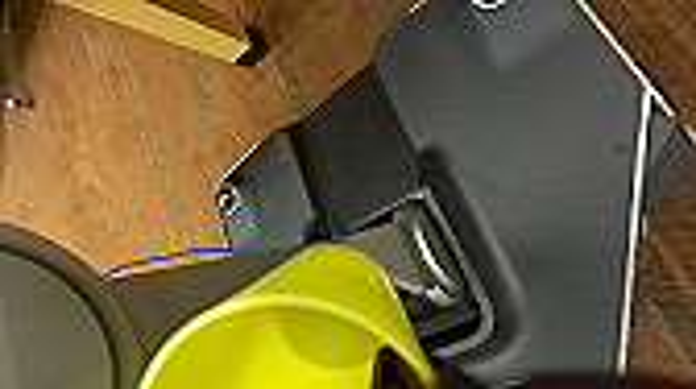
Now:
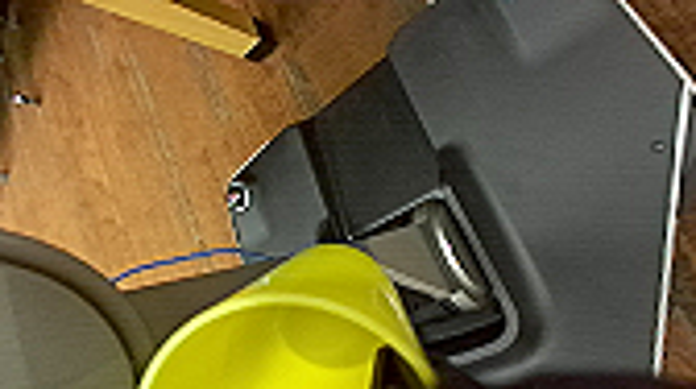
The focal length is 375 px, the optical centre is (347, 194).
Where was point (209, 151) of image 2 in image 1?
[200, 154]
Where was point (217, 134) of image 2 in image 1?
[209, 138]
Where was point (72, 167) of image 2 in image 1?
[64, 171]
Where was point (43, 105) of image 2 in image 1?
[35, 109]
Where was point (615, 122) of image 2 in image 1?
[582, 126]
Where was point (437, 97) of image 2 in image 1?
[417, 102]
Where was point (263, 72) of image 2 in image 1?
[254, 76]
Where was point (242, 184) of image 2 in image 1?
[232, 187]
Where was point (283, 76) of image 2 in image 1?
[275, 81]
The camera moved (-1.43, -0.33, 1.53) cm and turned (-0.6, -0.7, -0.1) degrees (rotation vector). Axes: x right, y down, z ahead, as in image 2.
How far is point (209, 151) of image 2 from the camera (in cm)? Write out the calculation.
In image 1: (200, 154)
Lens distortion: small
With the camera's turn undone = (200, 154) rotated by (0.6, 0.7, 0.1) degrees = (205, 150)
Shift in x = 205 − 209 = -4 px, too small to triangulate
Depth by eye ≈ 117.5 cm
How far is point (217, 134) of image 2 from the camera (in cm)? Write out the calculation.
In image 1: (209, 138)
Lens distortion: small
With the camera's turn undone = (209, 138) rotated by (0.6, 0.7, 0.1) degrees = (214, 134)
Shift in x = 214 − 217 = -3 px, too small to triangulate
Depth by eye ≈ 114.9 cm
